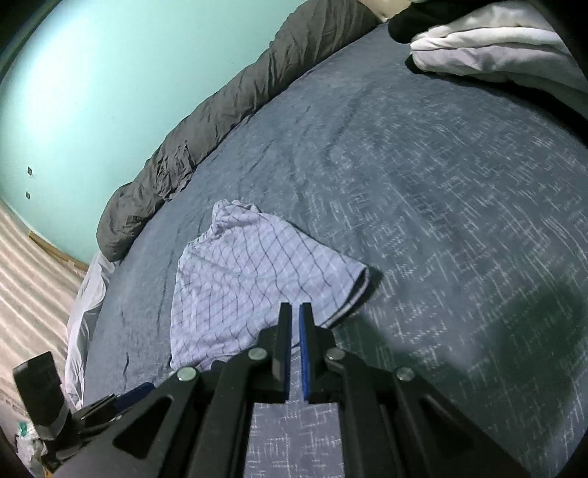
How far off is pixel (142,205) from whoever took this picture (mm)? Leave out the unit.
803

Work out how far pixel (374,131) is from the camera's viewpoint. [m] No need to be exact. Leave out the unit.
0.22

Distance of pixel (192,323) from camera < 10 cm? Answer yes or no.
no

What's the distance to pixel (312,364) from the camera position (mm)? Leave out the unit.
77

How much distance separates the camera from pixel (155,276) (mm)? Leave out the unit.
451

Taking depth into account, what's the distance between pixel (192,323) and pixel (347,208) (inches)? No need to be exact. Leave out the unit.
8

